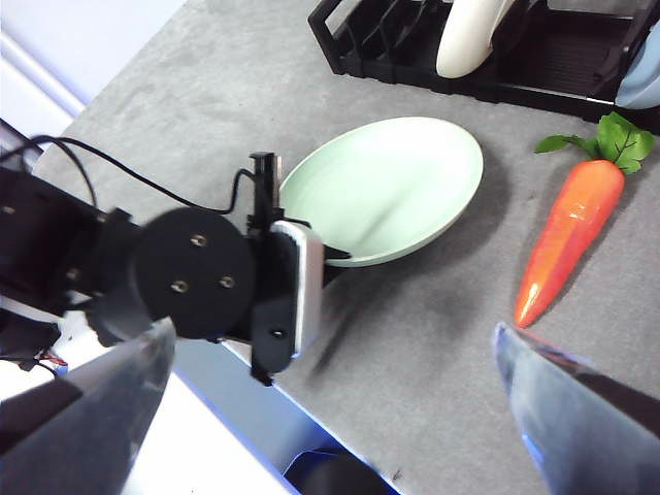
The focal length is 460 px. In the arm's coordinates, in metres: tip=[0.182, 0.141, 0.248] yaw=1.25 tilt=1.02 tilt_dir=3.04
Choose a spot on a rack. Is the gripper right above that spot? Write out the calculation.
Rack: at (557, 62)
Spot straight below the gripper: (452, 474)
Gap right in the picture ~ 0.153 m
Gap up in the picture ~ 0.351 m
Picture right, in the arm's axes = (cos(yaw), sin(yaw)) = (cos(1.25), sin(1.25)) = (0.315, 0.949)
Picture up, in the arm's axes = (-sin(yaw), cos(yaw)) = (-0.949, 0.315)
Move = gap right * picture right + gap up * picture up = 0.153 * (0.315, 0.949) + 0.351 * (-0.949, 0.315) = (-0.285, 0.256) m
Goal = tip + move = (0.182, 0.141) + (-0.285, 0.256) = (-0.103, 0.397) m
Distance to move = sqrt((-0.285)**2 + 0.256**2) = 0.383 m
Lined up (within 0.02 m)? 0.383 >= 0.02, so no
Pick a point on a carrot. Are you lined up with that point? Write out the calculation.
Carrot: at (572, 237)
Spot straight below the gripper: (452, 474)
Gap right in the picture ~ 0.113 m
Gap up in the picture ~ 0.147 m
Picture right, in the arm's axes = (cos(yaw), sin(yaw)) = (cos(1.25), sin(1.25)) = (0.315, 0.949)
Picture up, in the arm's axes = (-sin(yaw), cos(yaw)) = (-0.949, 0.315)
Move = gap right * picture right + gap up * picture up = 0.113 * (0.315, 0.949) + 0.147 * (-0.949, 0.315) = (-0.104, 0.154) m
Goal = tip + move = (0.182, 0.141) + (-0.104, 0.154) = (0.078, 0.295) m
Distance to move = sqrt((-0.104)**2 + 0.154**2) = 0.186 m
Lined up (within 0.02 m)? 0.186 >= 0.02, so no
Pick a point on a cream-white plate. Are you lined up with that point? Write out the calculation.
Cream-white plate: at (469, 35)
Spot straight below the gripper: (452, 474)
Gap right in the picture ~ 0.071 m
Gap up in the picture ~ 0.299 m
Picture right, in the arm's axes = (cos(yaw), sin(yaw)) = (cos(1.25), sin(1.25)) = (0.315, 0.949)
Picture up, in the arm's axes = (-sin(yaw), cos(yaw)) = (-0.949, 0.315)
Move = gap right * picture right + gap up * picture up = 0.071 * (0.315, 0.949) + 0.299 * (-0.949, 0.315) = (-0.261, 0.162) m
Goal = tip + move = (0.182, 0.141) + (-0.261, 0.162) = (-0.079, 0.303) m
Distance to move = sqrt((-0.261)**2 + 0.162**2) = 0.307 m
Lined up (within 0.02 m)? 0.307 >= 0.02, so no
